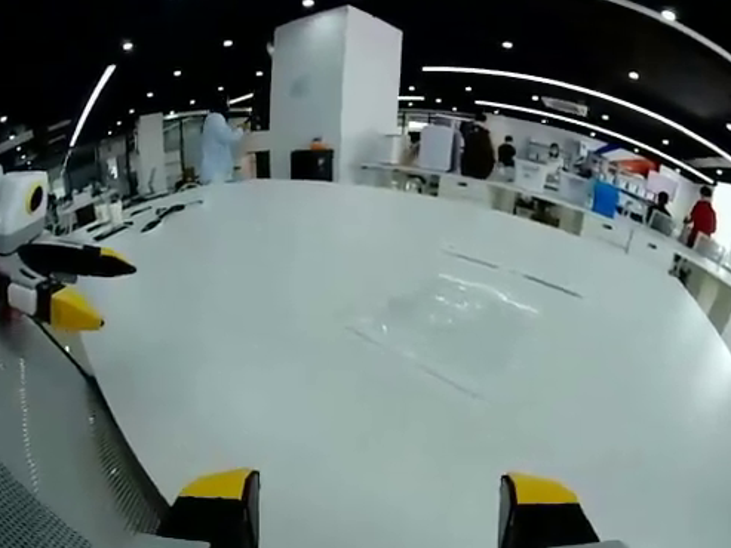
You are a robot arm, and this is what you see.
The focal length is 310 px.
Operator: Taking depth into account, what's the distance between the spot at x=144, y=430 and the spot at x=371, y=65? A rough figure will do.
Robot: about 3409 millimetres
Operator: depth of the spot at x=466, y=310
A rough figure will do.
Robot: about 391 millimetres
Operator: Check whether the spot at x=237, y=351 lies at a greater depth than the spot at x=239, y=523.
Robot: yes
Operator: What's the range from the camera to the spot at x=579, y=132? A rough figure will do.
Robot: about 4947 millimetres
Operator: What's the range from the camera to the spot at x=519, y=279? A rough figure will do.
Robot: about 500 millimetres
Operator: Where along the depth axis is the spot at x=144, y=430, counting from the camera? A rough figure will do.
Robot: about 191 millimetres
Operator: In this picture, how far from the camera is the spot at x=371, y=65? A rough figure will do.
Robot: about 2706 millimetres
